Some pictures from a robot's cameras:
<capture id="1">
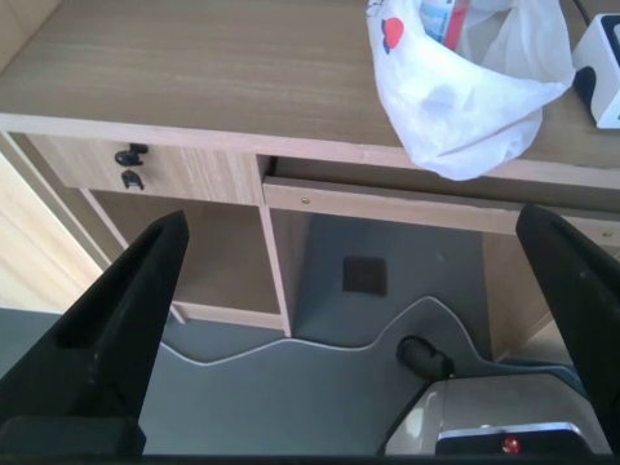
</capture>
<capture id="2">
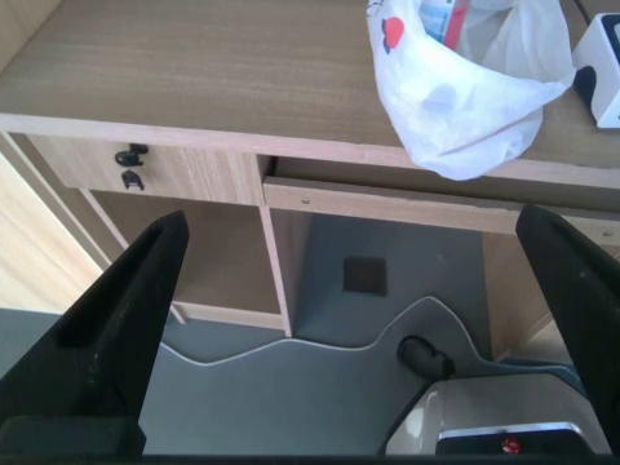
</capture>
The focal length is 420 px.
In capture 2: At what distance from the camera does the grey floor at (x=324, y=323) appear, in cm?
99.4

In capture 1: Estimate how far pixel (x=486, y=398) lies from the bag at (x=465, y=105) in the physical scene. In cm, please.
60.6

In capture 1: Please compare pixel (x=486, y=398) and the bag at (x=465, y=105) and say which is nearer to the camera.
bag at (x=465, y=105)

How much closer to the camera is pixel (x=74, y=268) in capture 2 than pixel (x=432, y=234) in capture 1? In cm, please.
44.9

